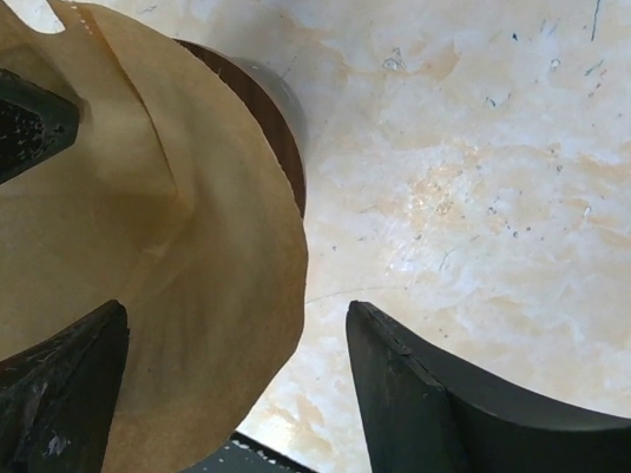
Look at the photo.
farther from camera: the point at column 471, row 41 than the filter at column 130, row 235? Yes
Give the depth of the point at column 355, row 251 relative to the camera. Approximately 12.6 inches
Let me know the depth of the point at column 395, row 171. Approximately 12.0 inches
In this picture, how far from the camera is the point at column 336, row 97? Approximately 11.5 inches
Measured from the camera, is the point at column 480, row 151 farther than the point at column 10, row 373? Yes
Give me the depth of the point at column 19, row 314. Approximately 5.4 inches
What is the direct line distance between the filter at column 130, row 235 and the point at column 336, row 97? Approximately 7.0 inches
